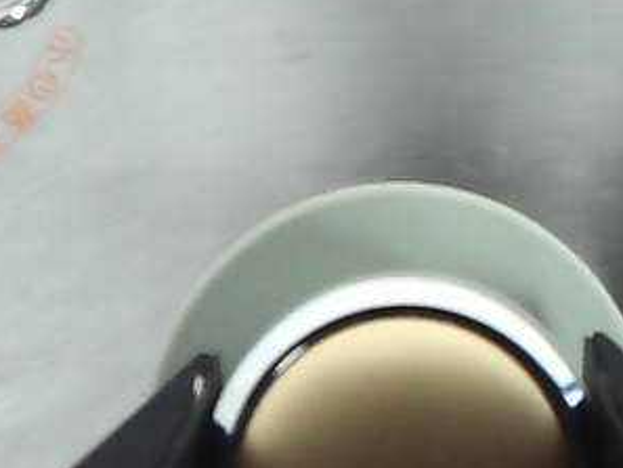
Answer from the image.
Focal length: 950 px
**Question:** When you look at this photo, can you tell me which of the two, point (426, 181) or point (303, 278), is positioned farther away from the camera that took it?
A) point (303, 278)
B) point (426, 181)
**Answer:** B)

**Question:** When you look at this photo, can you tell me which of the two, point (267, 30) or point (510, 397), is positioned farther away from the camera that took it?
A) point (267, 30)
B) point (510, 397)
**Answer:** A)

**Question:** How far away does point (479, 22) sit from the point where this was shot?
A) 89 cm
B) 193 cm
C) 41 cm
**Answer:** C)

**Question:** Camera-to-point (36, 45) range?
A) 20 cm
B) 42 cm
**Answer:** B)

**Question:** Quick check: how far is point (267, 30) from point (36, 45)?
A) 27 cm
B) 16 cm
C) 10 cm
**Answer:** C)

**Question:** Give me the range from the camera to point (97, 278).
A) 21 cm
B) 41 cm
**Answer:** B)

